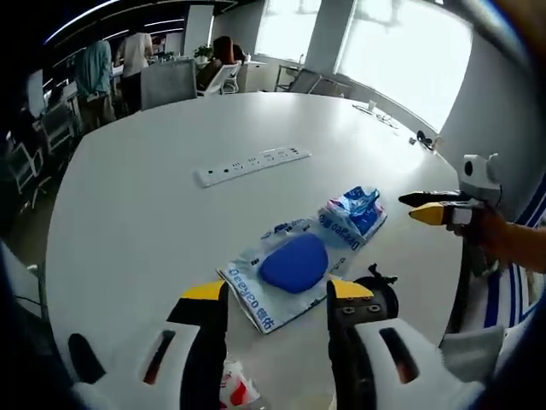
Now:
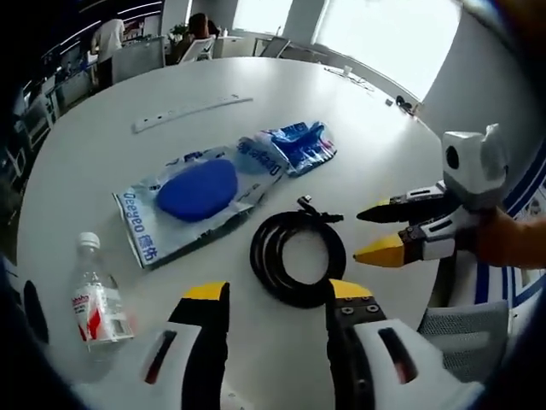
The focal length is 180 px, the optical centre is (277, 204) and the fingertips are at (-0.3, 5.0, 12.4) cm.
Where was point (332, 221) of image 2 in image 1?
[391, 282]
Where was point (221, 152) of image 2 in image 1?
[307, 225]
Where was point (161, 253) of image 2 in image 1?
[278, 322]
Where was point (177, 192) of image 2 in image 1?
[280, 267]
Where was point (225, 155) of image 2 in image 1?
[310, 228]
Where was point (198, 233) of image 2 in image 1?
[307, 303]
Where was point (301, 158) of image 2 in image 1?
[366, 228]
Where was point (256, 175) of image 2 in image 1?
[340, 249]
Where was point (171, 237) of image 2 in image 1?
[283, 307]
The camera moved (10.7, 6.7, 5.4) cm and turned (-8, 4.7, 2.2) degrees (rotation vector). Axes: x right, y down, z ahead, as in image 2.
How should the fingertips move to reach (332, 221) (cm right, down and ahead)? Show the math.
Match in image 1: (391, 282)
Lens distortion: too large to triangulate
Estimated depth ~ 21.5 cm
Right of the camera ~ 6.7 cm
Down from the camera ~ 2.2 cm
Offset = (right, down, depth) - fingertips = (6.7, 2.2, 21.5) - (-0.3, 5.0, 12.4) = (7.0, -2.8, 9.1) cm
Would the fingertips close on that exact spot? no
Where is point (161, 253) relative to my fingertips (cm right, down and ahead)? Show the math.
Match in image 1: (278, 322)
Lens distortion: too large to triangulate
Estimated depth ~ 15.1 cm
Right of the camera ~ -11.9 cm
Down from the camera ~ 5.0 cm
Offset = (right, down, depth) - fingertips = (-11.9, 5.0, 15.1) - (-0.3, 5.0, 12.4) = (-11.6, 0.0, 2.7) cm
Would the fingertips close on that exact spot? no
